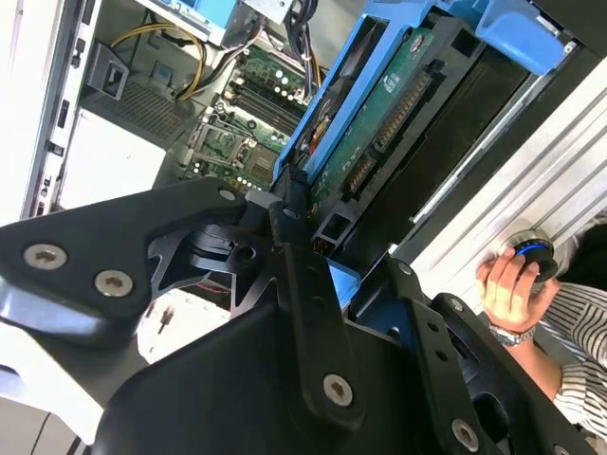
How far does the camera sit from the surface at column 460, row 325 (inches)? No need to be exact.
4in.
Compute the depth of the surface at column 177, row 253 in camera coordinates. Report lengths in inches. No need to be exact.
4in.
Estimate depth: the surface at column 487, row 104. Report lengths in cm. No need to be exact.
10cm.
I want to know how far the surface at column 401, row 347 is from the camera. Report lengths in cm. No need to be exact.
9cm.
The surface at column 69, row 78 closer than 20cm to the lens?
Nope.
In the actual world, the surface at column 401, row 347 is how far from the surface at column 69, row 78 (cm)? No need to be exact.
33cm.
